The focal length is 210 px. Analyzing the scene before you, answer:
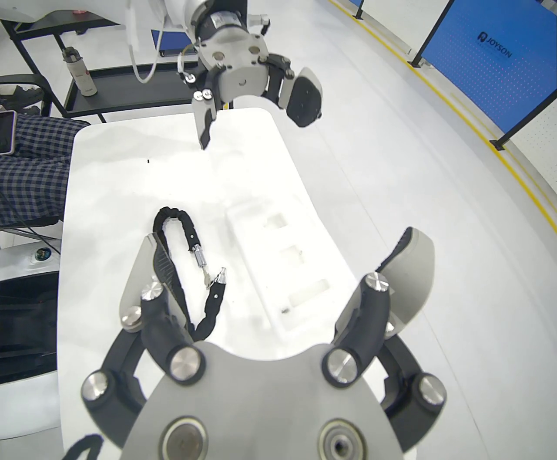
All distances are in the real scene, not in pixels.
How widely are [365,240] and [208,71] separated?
1.203 m

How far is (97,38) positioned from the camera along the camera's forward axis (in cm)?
178.0

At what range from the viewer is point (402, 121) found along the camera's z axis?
1820mm

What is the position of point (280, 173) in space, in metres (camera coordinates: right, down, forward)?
(0.023, -0.137, 0.594)

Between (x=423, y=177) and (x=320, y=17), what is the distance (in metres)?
2.773

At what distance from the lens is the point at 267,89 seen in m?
0.235

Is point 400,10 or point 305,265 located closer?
point 305,265

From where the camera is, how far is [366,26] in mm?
2761

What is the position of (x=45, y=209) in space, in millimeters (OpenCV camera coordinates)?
(-658, -32, 559)

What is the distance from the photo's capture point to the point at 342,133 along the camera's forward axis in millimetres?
1611

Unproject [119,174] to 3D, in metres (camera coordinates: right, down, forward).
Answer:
(-0.397, -0.122, 0.526)

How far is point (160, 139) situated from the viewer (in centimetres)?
59.8

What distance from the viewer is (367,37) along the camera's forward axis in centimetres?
259.5

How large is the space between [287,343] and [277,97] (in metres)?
0.427

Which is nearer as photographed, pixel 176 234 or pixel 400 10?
pixel 176 234

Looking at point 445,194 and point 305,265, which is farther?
point 445,194

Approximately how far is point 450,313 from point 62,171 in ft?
5.908

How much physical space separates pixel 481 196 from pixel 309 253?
6.364 feet

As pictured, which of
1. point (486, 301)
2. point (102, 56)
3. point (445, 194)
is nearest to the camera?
point (486, 301)

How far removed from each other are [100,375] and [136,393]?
13 millimetres

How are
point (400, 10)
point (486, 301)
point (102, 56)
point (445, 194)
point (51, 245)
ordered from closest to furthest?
point (51, 245) < point (486, 301) < point (445, 194) < point (102, 56) < point (400, 10)

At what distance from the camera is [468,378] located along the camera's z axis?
92.4 centimetres

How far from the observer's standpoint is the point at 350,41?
8.009ft
